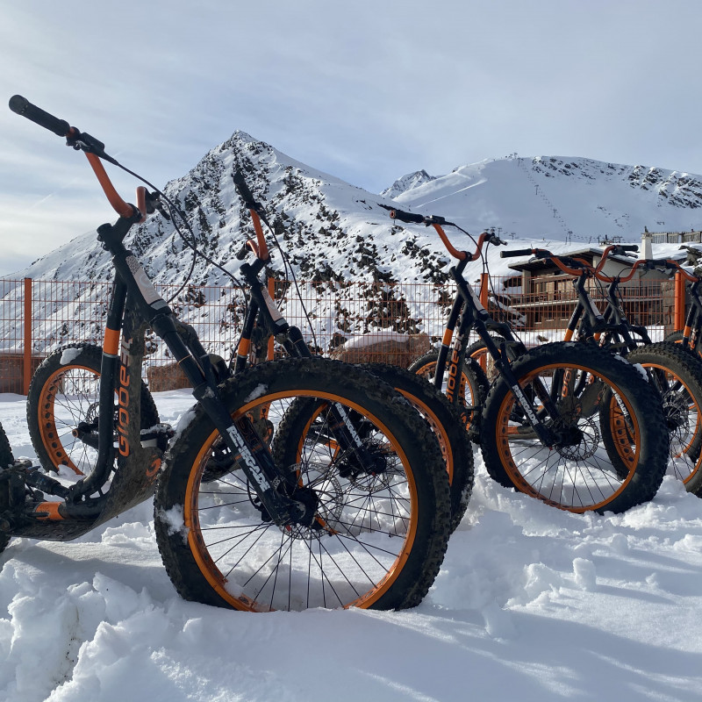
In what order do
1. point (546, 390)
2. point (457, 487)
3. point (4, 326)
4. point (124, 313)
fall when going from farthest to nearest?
point (4, 326)
point (546, 390)
point (457, 487)
point (124, 313)

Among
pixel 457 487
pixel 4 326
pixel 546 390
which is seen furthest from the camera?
pixel 4 326

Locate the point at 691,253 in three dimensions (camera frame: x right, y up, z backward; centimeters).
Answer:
(330, 95, -541)

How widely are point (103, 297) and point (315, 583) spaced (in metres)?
5.63

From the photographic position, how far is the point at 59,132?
5.96ft

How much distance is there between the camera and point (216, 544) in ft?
7.72

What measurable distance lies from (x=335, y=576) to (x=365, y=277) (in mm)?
29898

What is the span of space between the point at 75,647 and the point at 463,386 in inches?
110

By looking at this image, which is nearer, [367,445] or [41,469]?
[367,445]

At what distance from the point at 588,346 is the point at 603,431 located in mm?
672

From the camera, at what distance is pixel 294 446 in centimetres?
219

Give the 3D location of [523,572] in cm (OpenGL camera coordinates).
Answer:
(60, -77, -194)

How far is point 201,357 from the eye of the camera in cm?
178

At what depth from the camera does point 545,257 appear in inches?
140

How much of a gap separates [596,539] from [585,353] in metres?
0.88

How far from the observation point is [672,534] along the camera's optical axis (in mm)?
2363

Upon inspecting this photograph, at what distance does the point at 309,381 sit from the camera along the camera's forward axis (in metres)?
1.60

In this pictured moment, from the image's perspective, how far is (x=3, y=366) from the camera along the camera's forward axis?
24.4 ft

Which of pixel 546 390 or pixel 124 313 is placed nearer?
pixel 124 313

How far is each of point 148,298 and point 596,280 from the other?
2.98 metres

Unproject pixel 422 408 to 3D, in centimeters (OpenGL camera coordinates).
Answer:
(32, -26, -250)

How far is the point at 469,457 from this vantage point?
2.46m

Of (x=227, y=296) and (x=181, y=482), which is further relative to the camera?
(x=227, y=296)
